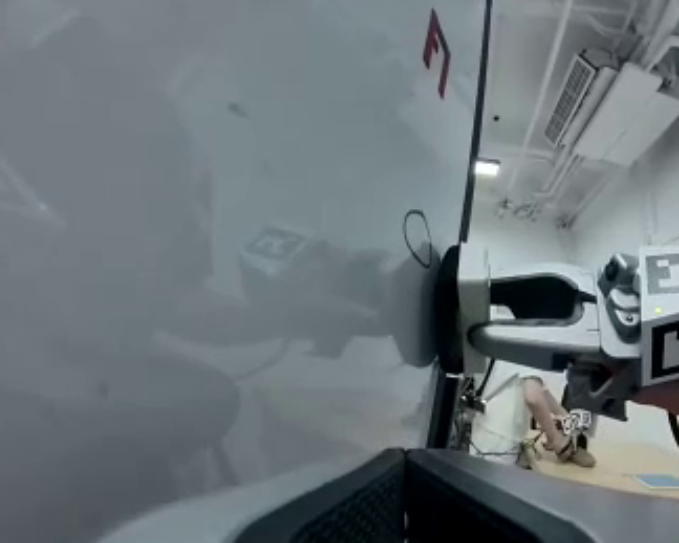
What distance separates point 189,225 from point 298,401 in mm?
75

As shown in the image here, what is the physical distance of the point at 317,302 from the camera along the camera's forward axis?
0.414ft

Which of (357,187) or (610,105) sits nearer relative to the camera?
(357,187)

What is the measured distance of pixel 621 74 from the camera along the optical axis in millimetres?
1272

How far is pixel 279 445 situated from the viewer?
109 mm

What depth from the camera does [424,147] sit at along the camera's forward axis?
0.21m

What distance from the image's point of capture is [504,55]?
79.46 inches

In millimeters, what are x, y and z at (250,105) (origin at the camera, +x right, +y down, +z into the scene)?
(-28, -50, 92)

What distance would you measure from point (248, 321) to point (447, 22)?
11.89 inches

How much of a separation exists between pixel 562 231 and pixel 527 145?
167.5 cm

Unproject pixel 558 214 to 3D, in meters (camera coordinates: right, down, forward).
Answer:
(2.724, -0.776, 3.378)

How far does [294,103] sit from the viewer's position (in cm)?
10.6

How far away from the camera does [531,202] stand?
130.44 inches

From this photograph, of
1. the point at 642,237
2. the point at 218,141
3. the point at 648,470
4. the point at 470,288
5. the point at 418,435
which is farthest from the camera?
the point at 642,237

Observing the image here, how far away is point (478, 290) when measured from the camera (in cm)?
20.4

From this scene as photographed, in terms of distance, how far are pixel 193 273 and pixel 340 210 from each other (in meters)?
0.07

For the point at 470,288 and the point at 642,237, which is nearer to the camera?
the point at 470,288

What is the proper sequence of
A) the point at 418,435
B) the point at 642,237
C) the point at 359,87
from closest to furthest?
the point at 359,87 → the point at 418,435 → the point at 642,237

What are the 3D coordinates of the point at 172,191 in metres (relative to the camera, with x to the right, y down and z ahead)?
(-0.041, -0.020, 0.076)

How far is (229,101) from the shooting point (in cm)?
8.5

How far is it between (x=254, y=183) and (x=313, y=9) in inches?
2.98

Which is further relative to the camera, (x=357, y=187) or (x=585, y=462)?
(x=585, y=462)

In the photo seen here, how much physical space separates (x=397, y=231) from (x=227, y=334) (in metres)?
0.12
